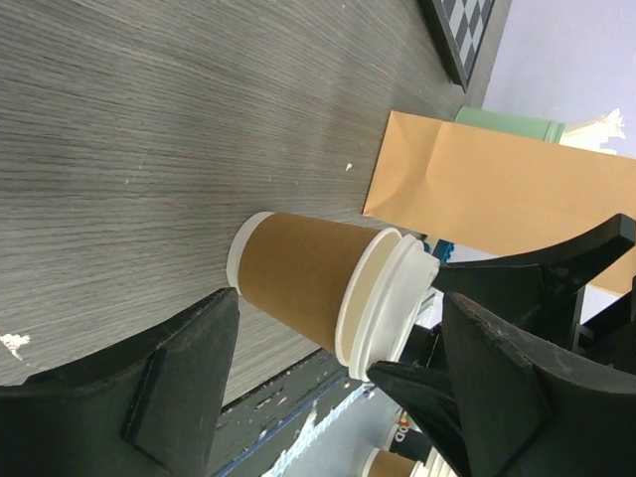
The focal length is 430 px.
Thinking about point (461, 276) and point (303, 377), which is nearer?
point (461, 276)

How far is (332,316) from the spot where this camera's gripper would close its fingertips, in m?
0.084

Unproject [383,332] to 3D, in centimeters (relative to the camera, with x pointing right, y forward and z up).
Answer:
(3.5, 22.9, -5.1)

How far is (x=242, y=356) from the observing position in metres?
0.329

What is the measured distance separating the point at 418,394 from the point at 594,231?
12.8 centimetres

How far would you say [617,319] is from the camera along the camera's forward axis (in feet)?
0.690

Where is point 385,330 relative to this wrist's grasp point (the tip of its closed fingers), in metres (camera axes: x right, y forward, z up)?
(0.029, 0.081, -0.031)

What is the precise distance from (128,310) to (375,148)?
28.6 centimetres

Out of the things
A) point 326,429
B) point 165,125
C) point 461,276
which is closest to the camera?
point 165,125

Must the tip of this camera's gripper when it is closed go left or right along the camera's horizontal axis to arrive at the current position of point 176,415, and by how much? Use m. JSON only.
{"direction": "left", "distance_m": 0.038}

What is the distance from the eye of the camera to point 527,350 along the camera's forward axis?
84 mm

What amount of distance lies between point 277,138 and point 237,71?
58 mm

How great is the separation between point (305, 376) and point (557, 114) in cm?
67.9

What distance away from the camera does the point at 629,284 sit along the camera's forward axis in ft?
1.074

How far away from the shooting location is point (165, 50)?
198 millimetres

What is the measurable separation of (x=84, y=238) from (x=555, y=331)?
242 mm

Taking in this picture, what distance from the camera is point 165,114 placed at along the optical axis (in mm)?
209

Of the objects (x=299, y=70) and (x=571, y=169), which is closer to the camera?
(x=299, y=70)

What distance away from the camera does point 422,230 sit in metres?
0.415

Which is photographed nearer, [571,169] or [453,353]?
[453,353]

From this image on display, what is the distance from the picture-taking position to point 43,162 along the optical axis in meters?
0.168

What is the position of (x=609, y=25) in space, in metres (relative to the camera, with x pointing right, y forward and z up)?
(0.514, 0.719, 0.376)

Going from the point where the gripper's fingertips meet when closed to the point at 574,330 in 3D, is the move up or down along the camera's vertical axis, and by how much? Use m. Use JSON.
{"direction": "down", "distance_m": 0.030}

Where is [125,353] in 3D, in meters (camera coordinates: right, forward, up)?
(-0.038, 0.087, -0.023)

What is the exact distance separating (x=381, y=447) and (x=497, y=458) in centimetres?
88.7

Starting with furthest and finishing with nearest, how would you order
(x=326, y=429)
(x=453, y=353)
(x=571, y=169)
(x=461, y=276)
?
(x=326, y=429) > (x=571, y=169) > (x=461, y=276) > (x=453, y=353)

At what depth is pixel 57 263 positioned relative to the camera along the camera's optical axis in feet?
0.605
